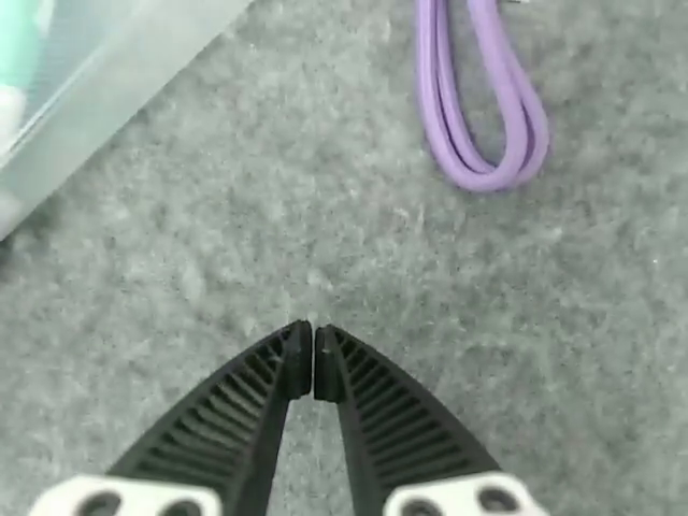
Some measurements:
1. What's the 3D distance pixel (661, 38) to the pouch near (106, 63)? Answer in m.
Around 0.161 metres.
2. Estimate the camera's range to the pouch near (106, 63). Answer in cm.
Its depth is about 14.2 centimetres.
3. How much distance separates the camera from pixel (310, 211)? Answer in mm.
I'd say 138 millimetres.
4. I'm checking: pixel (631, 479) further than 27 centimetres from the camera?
No.
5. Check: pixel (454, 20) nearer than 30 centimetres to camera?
Yes.
